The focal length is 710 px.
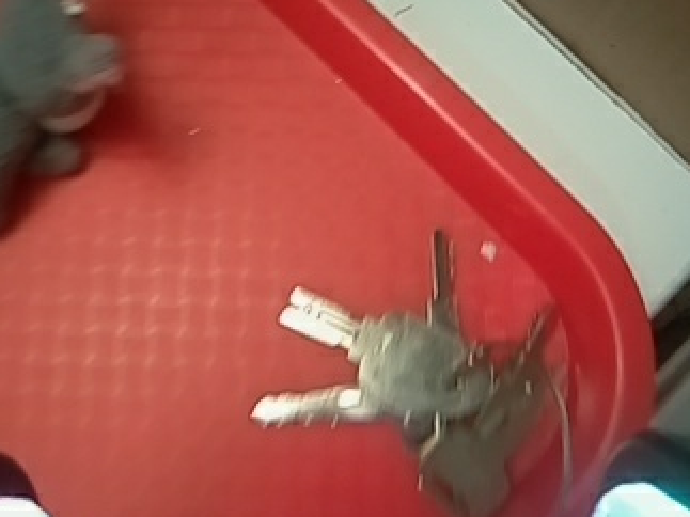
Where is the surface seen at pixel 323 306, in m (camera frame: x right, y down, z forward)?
(-0.006, 0.014, 0.201)

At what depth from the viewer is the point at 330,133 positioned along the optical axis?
211mm

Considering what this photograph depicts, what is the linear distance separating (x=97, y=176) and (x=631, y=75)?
0.16 meters

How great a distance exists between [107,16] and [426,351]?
0.14 meters

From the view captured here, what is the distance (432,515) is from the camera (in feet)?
0.63

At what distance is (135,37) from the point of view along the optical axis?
212 mm

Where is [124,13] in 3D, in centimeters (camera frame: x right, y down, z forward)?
(-6.8, -7.6, 21.3)

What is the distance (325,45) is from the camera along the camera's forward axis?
209 mm

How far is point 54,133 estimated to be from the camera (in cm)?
19.7

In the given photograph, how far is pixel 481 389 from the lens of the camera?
0.639ft

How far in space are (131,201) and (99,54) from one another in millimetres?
54

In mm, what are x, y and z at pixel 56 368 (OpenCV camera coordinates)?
(-81, 31, 193)

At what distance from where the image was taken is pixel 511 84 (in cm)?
21.9

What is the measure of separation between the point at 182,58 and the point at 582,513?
170mm

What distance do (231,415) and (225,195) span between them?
6.3 cm

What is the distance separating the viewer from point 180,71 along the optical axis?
0.692ft

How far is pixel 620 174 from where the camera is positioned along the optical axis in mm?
217

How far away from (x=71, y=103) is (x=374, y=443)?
12.3 centimetres
